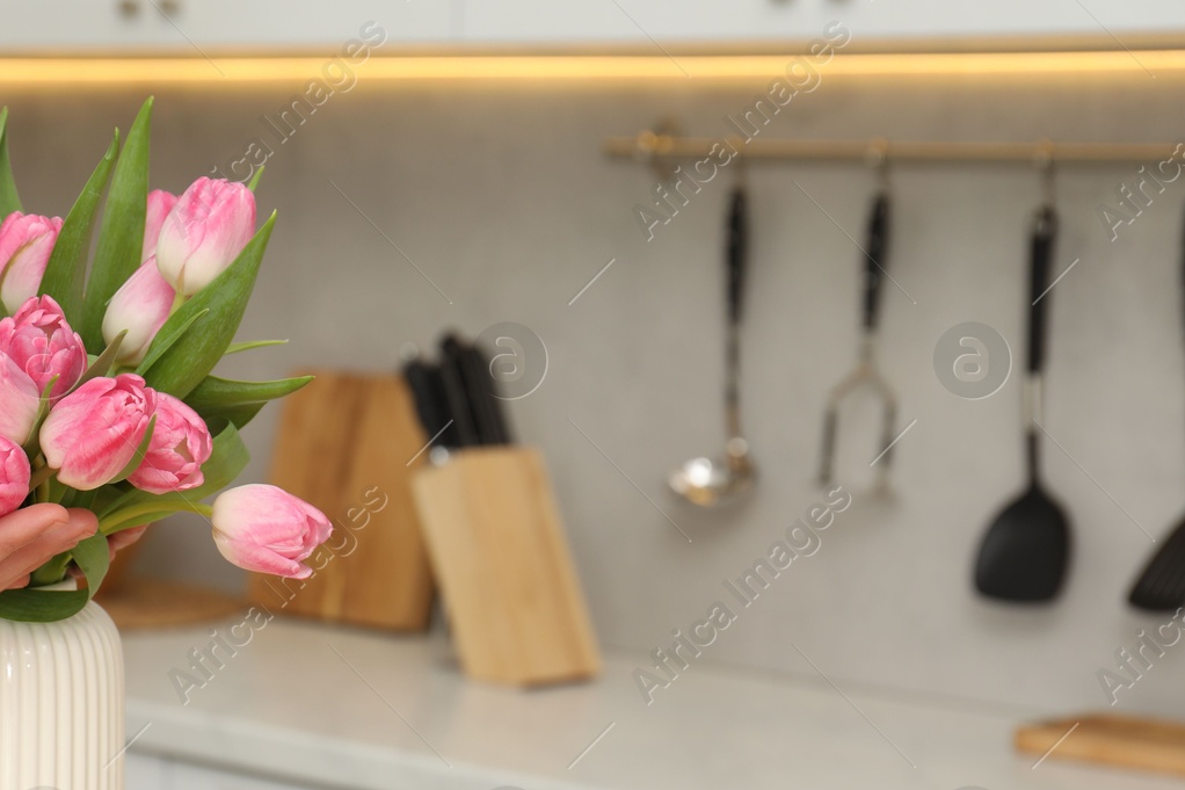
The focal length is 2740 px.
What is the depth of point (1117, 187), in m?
2.024
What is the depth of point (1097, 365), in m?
2.047
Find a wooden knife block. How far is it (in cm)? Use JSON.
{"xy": [506, 567], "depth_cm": 217.2}
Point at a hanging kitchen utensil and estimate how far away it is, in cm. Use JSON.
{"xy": [1033, 513], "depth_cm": 207.7}
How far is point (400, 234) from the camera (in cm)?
244.1
